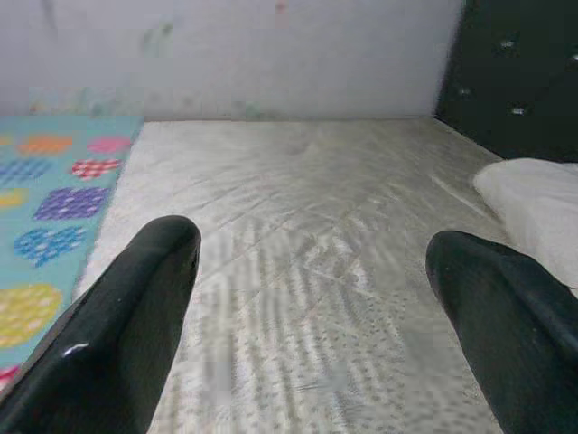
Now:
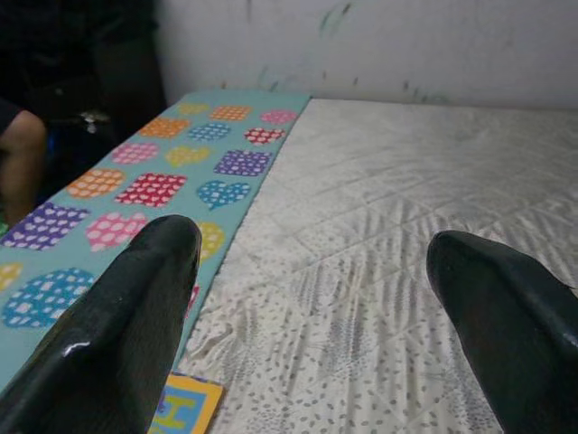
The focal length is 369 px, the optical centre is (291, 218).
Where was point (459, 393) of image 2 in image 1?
[330, 395]
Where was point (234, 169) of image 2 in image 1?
[61, 212]
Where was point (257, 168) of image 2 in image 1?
[92, 207]
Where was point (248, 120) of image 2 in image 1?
[72, 152]
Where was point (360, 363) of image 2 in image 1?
[240, 396]
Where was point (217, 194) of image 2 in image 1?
[42, 246]
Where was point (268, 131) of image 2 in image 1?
[99, 162]
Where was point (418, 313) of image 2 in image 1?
[284, 329]
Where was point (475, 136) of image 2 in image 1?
[305, 148]
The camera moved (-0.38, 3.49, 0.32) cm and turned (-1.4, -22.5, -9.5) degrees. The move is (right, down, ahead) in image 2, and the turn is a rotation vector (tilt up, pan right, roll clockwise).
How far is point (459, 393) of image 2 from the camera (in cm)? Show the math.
Match in image 1: (330, 395)
Lens distortion: small
Corrected for the turn = (330, 395) rotated by (1.4, 22.5, 9.5) degrees = (455, 420)
Parallax in y = 420 − 393 = 27 px
Pixels from centre = 420 − 218 = 202 px
Depth = (focal length × move down − pixels from centre × move ahead) ÷ parallax = (369 × 3.49 − 202 × 0.32) ÷ 27 = (1287.81 − 64.64) ÷ 27 = 1223.17 ÷ 27 = 45.3 cm
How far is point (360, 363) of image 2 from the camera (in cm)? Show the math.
Match in image 1: (240, 396)
Lens distortion: small
Corrected for the turn = (240, 396) rotated by (1.4, 22.5, 9.5) degrees = (358, 388)
Parallax in y = 388 − 363 = 25 px
Pixels from centre = 388 − 218 = 170 px
Depth = (focal length × move down − pixels from centre × move ahead) ÷ parallax = (369 × 3.49 − 170 × 0.32) ÷ 25 = (1287.81 − 54.4) ÷ 25 = 1233.41 ÷ 25 = 49.3 cm
